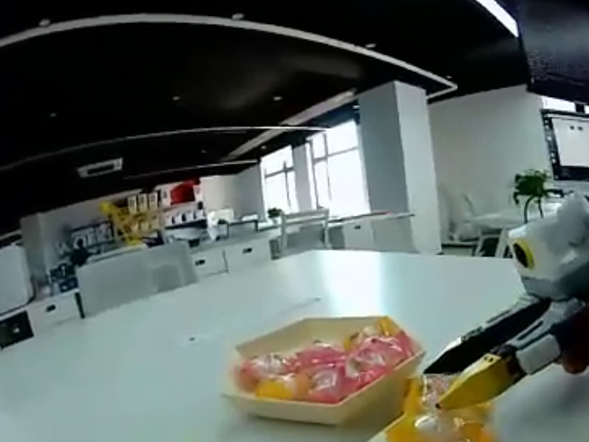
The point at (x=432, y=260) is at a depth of 849 millimetres.
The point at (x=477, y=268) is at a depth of 688 millimetres.
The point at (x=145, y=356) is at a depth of 505 millimetres.
